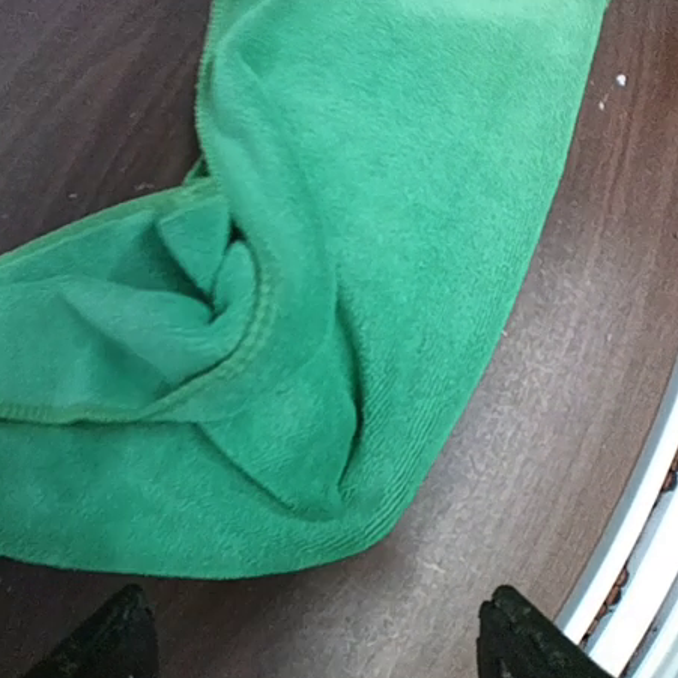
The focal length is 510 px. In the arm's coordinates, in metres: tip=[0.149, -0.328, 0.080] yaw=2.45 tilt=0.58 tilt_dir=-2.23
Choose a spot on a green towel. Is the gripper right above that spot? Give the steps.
Green towel: at (214, 381)
Where the gripper would land: (320, 554)
Gap right in the picture ≈ -0.031 m
Gap up in the picture ≈ 0.053 m
Picture right, in the arm's axes = (cos(yaw), sin(yaw)) = (cos(2.45), sin(2.45)) = (-0.770, 0.638)
Picture up, in the arm's axes = (-sin(yaw), cos(yaw)) = (-0.638, -0.770)
Move = gap right × picture right + gap up × picture up = -0.031 × (-0.770, 0.638) + 0.053 × (-0.638, -0.770) = (-0.010, -0.061) m
Goal = tip + move = (0.149, -0.328) + (-0.010, -0.061) = (0.139, -0.389) m
Length of the move = √((-0.010)² + (-0.061)²) = 0.062 m
Lined up (within 0.02 m)? 0.062 ≥ 0.02, so no
